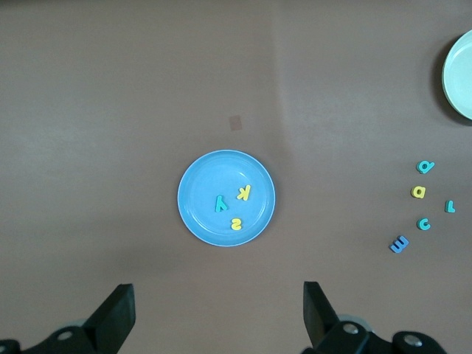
Operator: how far is the blue plate located at (225, 220) away from the gripper tips
Reply in plain English.
Robot: The blue plate located at (225, 220) is 17.3 inches away.
